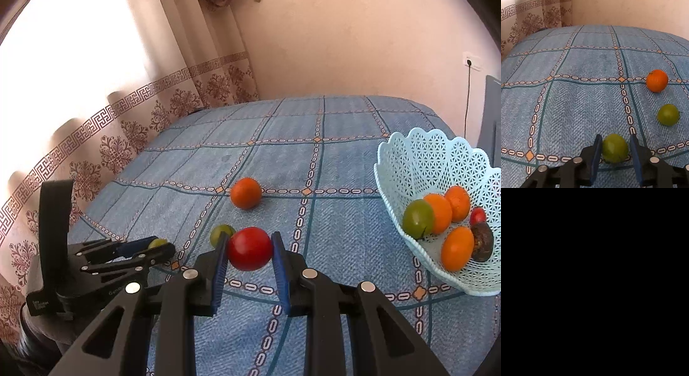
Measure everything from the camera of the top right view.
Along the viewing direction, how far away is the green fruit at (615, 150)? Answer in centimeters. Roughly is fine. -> 10 centimeters
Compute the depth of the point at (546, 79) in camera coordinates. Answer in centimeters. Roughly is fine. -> 20 centimeters
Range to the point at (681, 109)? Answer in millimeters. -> 153 millimeters
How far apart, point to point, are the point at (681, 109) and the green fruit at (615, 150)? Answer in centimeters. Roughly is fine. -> 13 centimeters
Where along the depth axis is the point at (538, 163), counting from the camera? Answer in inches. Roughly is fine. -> 4 inches
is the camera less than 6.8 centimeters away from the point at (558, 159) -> nope
